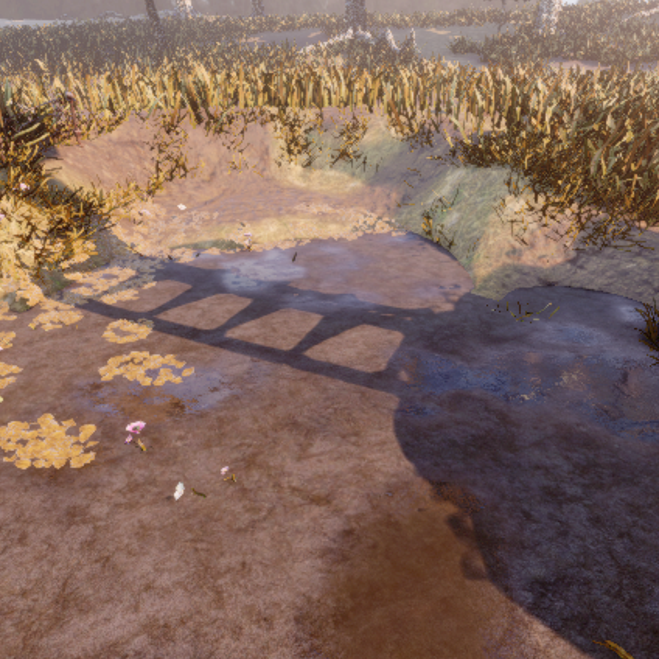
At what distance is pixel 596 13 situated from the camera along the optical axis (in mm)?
37386

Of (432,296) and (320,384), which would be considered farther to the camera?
(432,296)

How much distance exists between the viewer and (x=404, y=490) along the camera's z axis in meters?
4.14

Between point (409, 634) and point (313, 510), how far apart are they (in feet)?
4.18

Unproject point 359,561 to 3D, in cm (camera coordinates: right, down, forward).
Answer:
(23, 174, 353)

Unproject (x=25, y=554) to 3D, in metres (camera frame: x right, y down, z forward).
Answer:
(-2.28, 1.71, 3.78)

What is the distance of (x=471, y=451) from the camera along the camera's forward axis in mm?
4538

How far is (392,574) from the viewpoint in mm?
3415

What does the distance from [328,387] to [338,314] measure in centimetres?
188

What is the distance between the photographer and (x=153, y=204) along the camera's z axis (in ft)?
38.6

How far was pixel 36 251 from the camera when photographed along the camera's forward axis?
8.66 metres

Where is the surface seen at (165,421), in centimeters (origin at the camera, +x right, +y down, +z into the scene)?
(-166, 97, 516)

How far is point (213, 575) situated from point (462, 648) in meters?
1.79

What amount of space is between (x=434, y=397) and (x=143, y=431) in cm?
303

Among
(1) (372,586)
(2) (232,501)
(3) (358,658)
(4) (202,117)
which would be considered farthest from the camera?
(4) (202,117)

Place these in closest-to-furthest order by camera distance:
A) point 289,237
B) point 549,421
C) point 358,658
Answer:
point 358,658, point 549,421, point 289,237

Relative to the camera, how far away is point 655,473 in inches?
164

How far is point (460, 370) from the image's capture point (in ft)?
19.0

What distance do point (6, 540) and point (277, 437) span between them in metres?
2.28

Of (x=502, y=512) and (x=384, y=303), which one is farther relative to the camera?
(x=384, y=303)

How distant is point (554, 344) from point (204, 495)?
15.3ft

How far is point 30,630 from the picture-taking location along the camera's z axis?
322 centimetres

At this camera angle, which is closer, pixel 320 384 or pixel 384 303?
pixel 320 384
